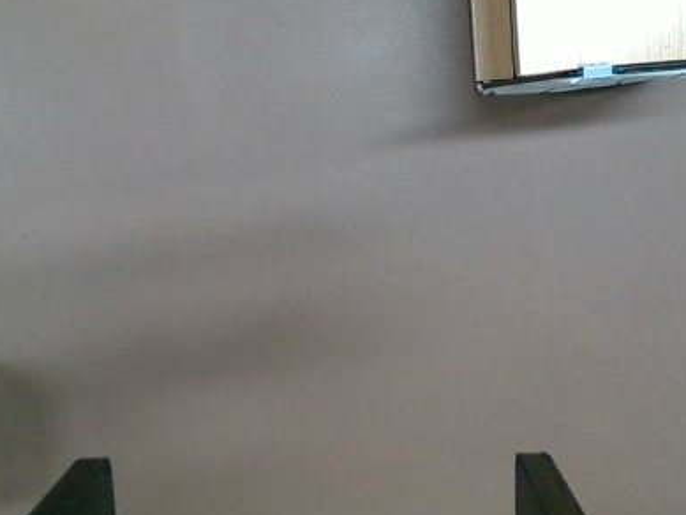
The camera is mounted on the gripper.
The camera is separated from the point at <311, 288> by 0.630m.
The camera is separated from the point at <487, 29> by 0.557m.
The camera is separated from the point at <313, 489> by 0.673m.
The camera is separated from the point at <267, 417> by 0.658m.
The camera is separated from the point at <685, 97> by 0.591m.
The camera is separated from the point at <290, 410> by 0.656m.
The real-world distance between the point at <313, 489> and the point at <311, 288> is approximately 0.201m.
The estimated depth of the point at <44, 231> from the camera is 0.620m.
